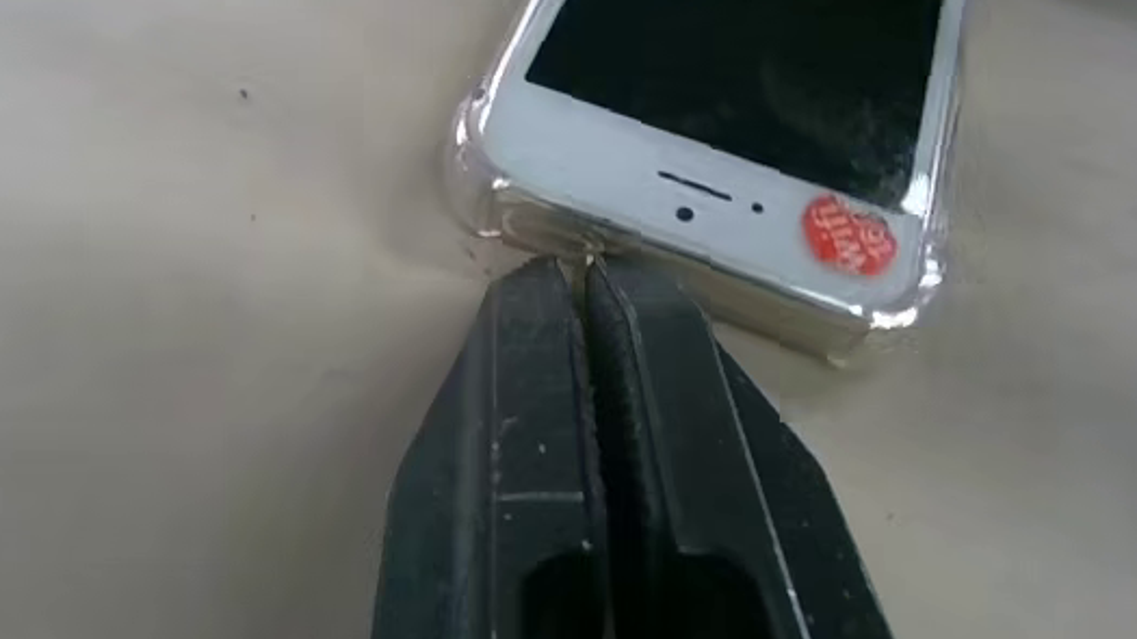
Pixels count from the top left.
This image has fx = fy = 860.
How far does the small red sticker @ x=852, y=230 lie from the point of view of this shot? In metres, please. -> 0.104 metres
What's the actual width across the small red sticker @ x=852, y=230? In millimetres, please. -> 11 millimetres
